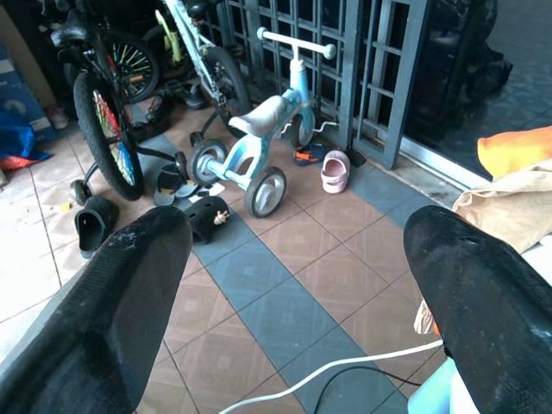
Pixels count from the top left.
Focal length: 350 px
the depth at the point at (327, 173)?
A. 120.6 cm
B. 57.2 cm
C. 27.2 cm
A. 120.6 cm
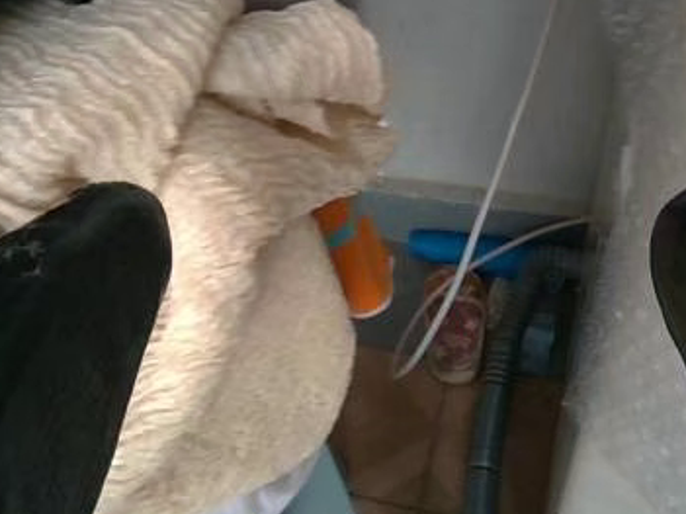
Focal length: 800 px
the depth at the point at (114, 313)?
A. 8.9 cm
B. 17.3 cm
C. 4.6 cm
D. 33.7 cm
A. 8.9 cm
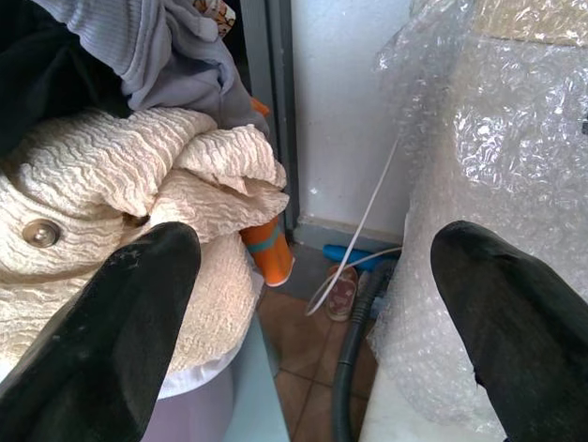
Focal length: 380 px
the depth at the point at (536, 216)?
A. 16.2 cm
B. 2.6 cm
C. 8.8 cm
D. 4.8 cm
A. 16.2 cm
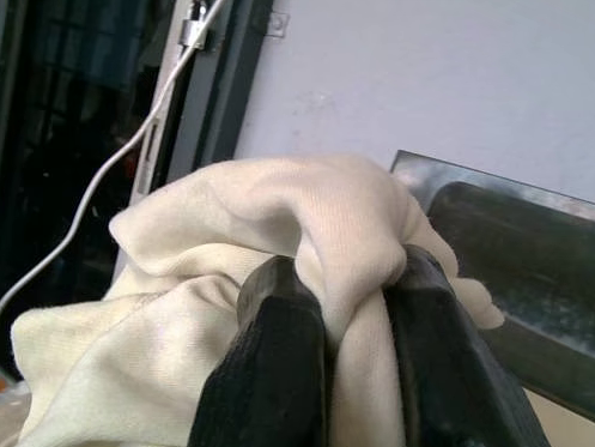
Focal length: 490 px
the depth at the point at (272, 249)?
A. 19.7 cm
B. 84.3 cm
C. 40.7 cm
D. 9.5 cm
D. 9.5 cm
